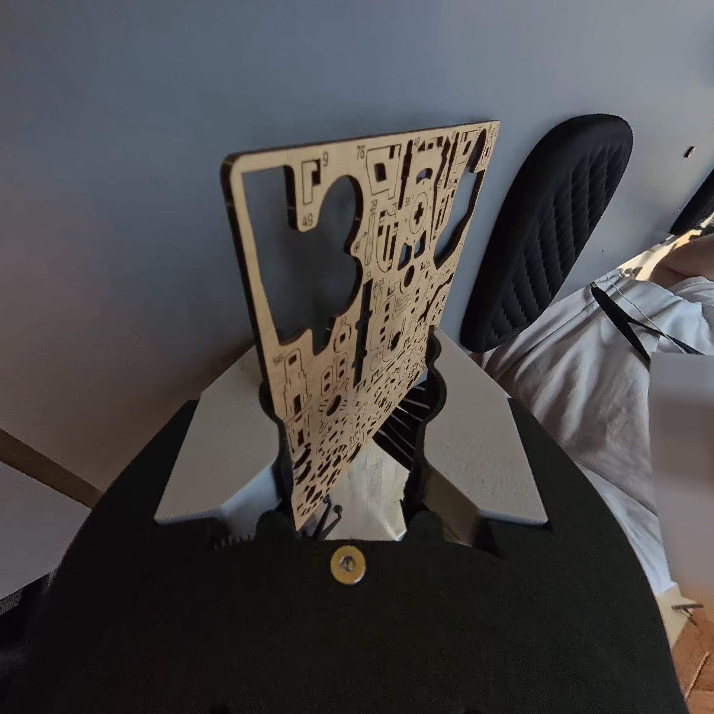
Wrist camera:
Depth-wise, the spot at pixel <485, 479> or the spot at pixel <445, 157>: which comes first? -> spot at pixel <485, 479>
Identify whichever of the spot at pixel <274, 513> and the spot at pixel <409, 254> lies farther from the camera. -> spot at pixel <409, 254>
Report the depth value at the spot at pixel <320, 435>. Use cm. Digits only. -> 13.2
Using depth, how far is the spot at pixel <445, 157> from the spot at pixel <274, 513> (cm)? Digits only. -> 13.0
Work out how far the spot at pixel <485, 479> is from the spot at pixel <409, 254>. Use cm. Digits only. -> 9.3
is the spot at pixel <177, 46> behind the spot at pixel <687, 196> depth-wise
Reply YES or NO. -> NO
